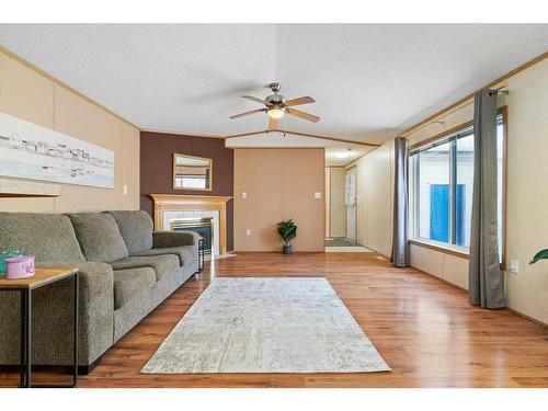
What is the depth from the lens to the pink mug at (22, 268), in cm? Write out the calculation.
Opposite edges: (6, 266), (35, 266)
True size across the view ≈ 13.1 cm
Size in pixels = 35 - 6 = 29 px
Focal length ≈ 320 px
Depth = focal length × true size / size in pixels = 320 × 13.1 / 29 = 144.6 cm
